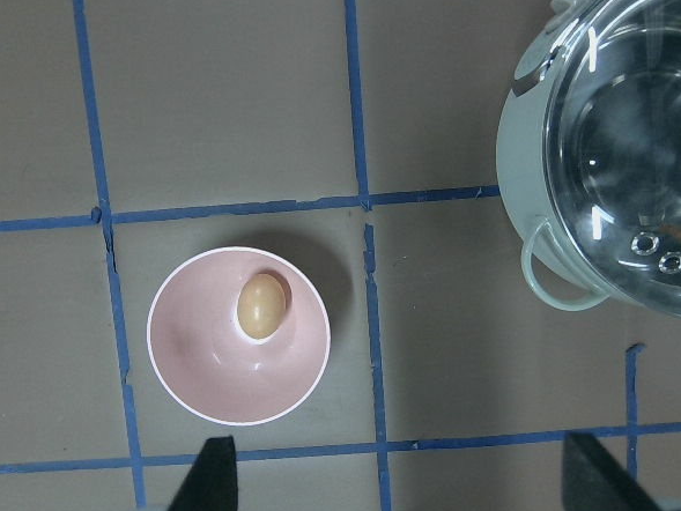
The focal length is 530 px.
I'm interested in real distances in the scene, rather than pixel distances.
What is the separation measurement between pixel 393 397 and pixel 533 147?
0.875 feet

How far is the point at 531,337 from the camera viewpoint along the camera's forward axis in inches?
19.47

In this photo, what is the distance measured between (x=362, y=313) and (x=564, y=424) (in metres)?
0.221

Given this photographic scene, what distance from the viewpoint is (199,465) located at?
130 mm

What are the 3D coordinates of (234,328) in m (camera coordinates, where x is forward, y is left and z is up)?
(0.499, 0.099, -0.068)

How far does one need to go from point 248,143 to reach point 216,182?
0.045m

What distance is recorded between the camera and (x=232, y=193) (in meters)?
0.489

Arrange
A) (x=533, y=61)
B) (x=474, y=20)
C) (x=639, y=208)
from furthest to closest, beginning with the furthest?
(x=474, y=20) → (x=639, y=208) → (x=533, y=61)

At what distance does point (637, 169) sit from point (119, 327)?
1.562ft

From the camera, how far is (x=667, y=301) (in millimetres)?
361

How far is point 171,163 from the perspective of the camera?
1.600 feet

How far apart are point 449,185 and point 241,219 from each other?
0.192m

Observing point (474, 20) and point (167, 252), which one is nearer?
point (474, 20)

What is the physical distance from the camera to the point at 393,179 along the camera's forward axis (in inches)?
18.97

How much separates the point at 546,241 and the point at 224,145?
0.286 meters

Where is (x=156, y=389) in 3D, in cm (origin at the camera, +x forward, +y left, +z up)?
(51.5, 17.5, -12.7)

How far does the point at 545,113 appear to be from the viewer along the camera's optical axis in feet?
1.135

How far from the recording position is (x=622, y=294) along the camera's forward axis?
351 millimetres

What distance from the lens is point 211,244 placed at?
496 mm

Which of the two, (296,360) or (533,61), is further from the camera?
(296,360)

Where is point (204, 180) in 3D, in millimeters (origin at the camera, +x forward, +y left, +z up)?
(489, 124, 68)

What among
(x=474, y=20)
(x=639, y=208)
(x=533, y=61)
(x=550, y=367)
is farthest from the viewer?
(x=550, y=367)

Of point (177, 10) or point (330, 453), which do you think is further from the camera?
point (330, 453)
